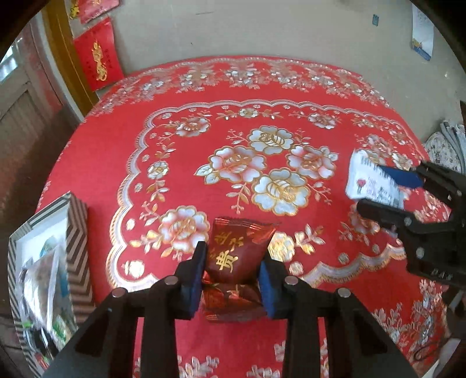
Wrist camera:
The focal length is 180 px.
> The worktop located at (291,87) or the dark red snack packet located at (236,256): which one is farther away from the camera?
The worktop.
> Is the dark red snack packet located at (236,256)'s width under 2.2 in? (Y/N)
Y.
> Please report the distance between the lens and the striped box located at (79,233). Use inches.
5.5 in.
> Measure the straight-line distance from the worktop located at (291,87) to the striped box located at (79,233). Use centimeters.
41.4 cm.
